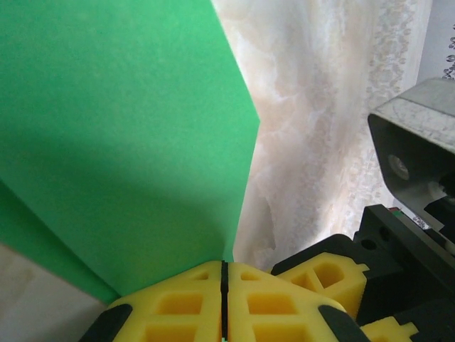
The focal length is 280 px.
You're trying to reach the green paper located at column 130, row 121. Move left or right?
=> left
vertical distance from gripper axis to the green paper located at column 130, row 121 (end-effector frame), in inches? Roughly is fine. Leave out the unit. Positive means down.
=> -2
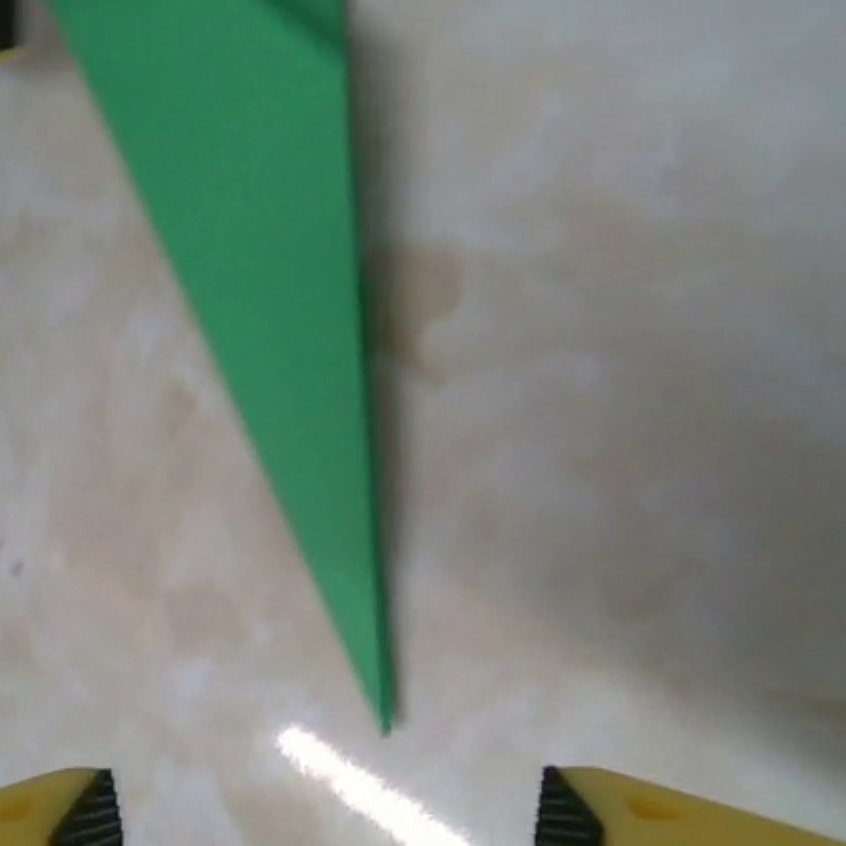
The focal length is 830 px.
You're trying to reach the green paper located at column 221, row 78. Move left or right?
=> left
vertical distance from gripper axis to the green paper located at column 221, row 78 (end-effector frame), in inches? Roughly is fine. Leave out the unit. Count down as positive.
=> -3
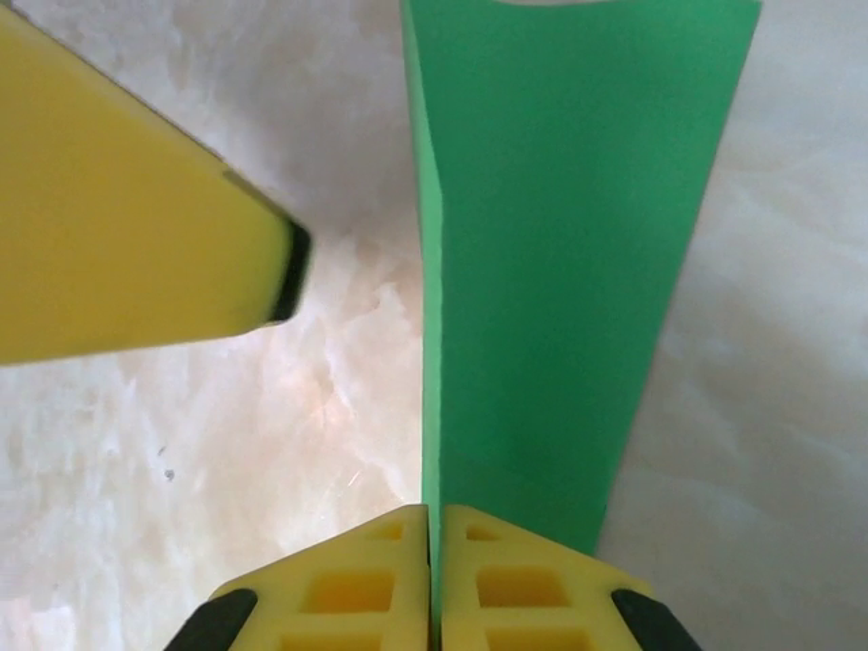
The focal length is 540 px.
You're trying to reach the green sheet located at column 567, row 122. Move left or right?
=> right
